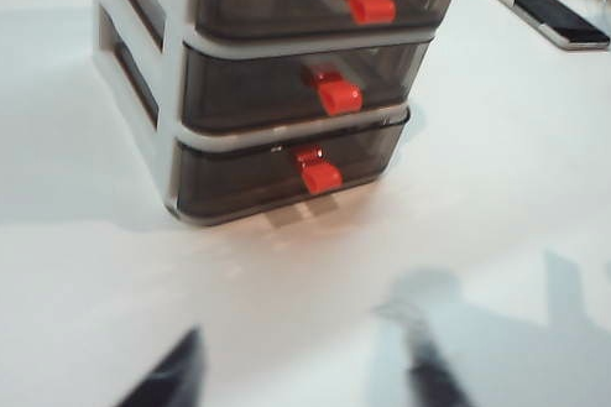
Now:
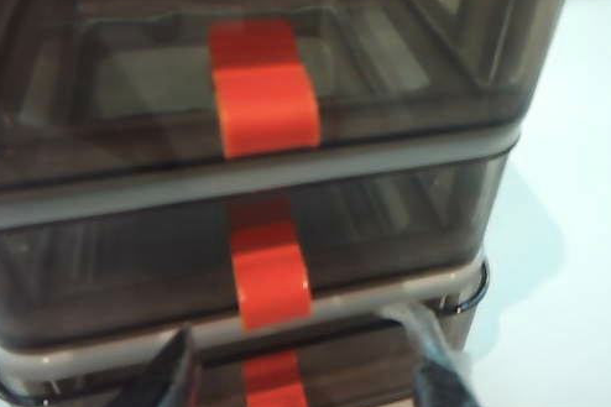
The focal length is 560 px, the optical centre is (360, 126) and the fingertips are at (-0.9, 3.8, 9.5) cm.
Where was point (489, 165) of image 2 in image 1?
[418, 48]
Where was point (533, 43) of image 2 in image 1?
out of view
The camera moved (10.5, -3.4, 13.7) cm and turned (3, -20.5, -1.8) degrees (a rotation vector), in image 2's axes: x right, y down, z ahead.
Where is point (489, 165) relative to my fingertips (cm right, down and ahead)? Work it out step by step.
Match in image 1: (418, 48)
Lens distortion: small
With the camera's turn undone = (418, 48) rotated by (-3, 20.5, 1.8) degrees = (639, 76)
Shift in x = 639 - 489 = 150 px
Pixels from centre = 639 - 360 = 279 px
Depth = (focal length · move right - pixels from centre · move ahead) / shift = (560 · 10.5 - 279 · 13.7) / 150 = (5880 - 3822.3) / 150 = 2057.7 / 150 = 13.7 cm
Right of the camera = (x - centre x) · depth / focal length = (489 - 360) · 13.7 / 560 = 3.2 cm
Down from the camera = (y - centre y) · depth / focal length = (165 - 126) · 13.7 / 560 = 1.0 cm
From the fingertips = (right, down, depth) - fingertips = (3.2, 1.0, 13.7) - (-0.9, 3.8, 9.5) = (4.1, -2.8, 4.2) cm
Would closing now pinch that exact spot? no
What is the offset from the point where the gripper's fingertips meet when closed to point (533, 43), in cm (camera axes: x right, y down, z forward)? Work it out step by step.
Match in image 1: out of view, so can't triangulate
Depth by eye ≈ 11.7 cm
Right of the camera = (x - centre x) · depth / focal length = (533 - 360) · 11.7 / 560 = 3.6 cm
Down from the camera = (y - centre y) · depth / focal length = (43 - 126) · 11.7 / 560 = -1.7 cm
From the fingertips = (right, down, depth) - fingertips = (3.6, -1.7, 11.7) - (-0.9, 3.8, 9.5) = (4.5, -5.5, 2.2) cm
Would closing now pinch that exact spot? no
